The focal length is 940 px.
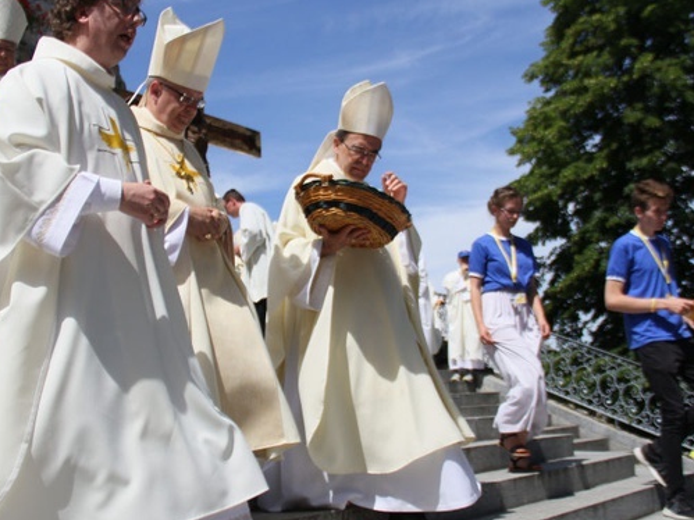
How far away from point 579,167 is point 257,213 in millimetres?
13965

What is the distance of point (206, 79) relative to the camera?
14.5 feet

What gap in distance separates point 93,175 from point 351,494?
2.36 meters

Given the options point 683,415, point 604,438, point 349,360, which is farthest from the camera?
point 604,438

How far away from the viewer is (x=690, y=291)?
22.0 meters

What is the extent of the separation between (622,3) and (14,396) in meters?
17.8

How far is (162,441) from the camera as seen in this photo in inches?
112

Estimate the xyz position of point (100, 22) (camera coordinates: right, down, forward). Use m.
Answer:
(-0.88, -0.85, 3.34)

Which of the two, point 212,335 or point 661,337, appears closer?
point 212,335

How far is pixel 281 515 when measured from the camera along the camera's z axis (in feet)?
14.7

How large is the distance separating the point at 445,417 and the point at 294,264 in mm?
1077

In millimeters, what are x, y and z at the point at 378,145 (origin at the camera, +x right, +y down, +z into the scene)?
(175, -632, 5194)

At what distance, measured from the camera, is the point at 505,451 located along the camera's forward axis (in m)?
7.12

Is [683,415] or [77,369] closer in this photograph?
[77,369]

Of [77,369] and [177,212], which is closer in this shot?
[77,369]

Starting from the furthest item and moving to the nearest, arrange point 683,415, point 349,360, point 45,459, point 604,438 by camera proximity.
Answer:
point 604,438 → point 683,415 → point 349,360 → point 45,459

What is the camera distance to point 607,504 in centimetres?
644

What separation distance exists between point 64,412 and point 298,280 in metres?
2.12

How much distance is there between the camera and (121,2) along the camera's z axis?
3327mm

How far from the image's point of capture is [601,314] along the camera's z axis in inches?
909

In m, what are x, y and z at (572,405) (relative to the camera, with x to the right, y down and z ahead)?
(2.85, 1.84, 12.01)

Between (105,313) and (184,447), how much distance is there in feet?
1.61

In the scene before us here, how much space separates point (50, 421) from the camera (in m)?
2.73
